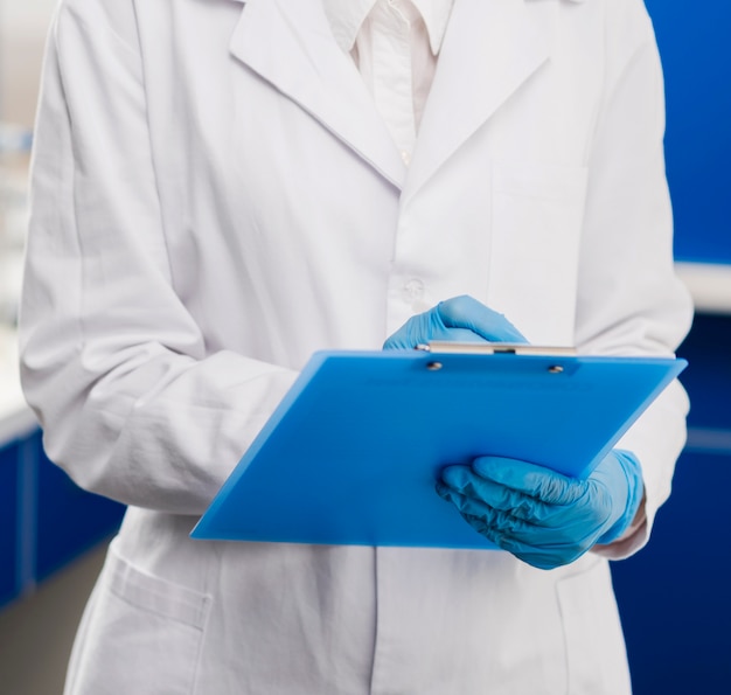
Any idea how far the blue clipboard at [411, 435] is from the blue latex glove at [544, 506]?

0.13 m

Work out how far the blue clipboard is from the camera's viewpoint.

1.08 m

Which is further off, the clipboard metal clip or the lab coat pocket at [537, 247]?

the lab coat pocket

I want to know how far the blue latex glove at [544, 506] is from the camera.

1.16 m

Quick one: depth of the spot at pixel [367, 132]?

1.27 m

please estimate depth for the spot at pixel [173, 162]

1.28 m

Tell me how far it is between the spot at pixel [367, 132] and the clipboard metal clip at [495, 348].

0.32 m

